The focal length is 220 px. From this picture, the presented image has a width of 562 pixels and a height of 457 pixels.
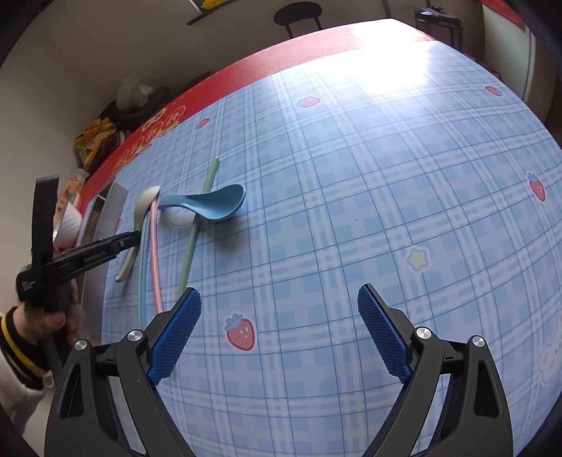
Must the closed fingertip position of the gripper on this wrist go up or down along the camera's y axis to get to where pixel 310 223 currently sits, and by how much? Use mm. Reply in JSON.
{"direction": "up", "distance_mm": 44}

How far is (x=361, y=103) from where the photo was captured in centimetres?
18.9

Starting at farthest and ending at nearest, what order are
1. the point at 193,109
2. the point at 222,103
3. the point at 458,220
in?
the point at 193,109, the point at 222,103, the point at 458,220

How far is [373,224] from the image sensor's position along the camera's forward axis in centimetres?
14.0

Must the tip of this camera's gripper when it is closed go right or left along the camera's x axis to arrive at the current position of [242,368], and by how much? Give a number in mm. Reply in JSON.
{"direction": "left", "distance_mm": 26}

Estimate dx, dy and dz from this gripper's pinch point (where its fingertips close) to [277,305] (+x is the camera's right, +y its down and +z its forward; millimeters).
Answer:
(-1, 13, 16)

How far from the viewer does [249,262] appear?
168mm

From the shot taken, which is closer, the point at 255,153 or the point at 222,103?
the point at 255,153

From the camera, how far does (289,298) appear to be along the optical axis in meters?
0.144

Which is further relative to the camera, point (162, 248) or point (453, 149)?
point (162, 248)

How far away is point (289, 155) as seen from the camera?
0.644 ft

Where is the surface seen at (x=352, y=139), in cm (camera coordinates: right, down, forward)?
(6.8, -8.5, 17.5)

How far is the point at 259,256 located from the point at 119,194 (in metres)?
0.316

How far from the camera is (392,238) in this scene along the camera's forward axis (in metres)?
0.131

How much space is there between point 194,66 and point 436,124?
4.111ft

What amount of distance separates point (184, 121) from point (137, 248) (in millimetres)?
262

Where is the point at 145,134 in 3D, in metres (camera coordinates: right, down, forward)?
(-0.340, -0.255, 0.442)

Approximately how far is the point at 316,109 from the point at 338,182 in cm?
10.9

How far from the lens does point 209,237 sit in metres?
0.196

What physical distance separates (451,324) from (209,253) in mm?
197

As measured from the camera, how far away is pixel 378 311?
0.085 metres

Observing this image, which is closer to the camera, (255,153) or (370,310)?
(370,310)

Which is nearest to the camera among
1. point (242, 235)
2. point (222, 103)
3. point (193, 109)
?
point (242, 235)

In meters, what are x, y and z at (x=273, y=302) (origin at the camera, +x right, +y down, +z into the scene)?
(-0.003, 0.049, 0.147)

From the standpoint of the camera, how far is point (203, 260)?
7.39 inches

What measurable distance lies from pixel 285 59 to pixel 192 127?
8.38 inches

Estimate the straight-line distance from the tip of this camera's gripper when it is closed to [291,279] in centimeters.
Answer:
2.2
